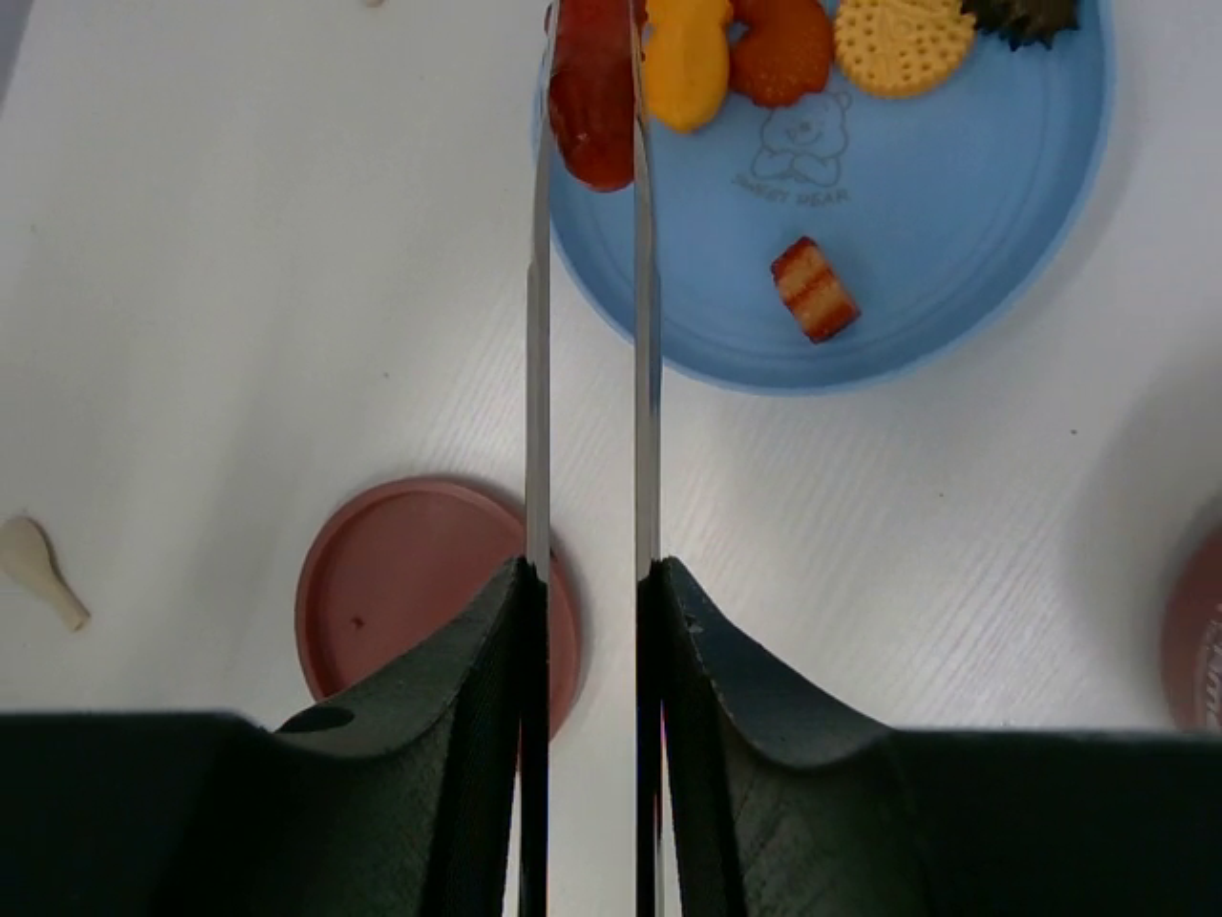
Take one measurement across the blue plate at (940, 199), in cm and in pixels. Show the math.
Actual size ≈ 10.1 cm
Edge pixels: (863, 95), (932, 353)
Apparent size = √((932 - 863)² + (353 - 95)²) = 267 px
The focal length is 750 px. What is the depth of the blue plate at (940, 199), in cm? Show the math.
Distance = focal length · actual size / apparent size = 750 · 10.1 / 267 = 28.4 cm
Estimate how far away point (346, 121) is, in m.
0.339
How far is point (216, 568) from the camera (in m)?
0.381
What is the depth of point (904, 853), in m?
0.034
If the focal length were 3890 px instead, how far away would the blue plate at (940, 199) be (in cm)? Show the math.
Distance = focal length · actual size / apparent size = 3890 · 10.1 / 267 = 147.1 cm
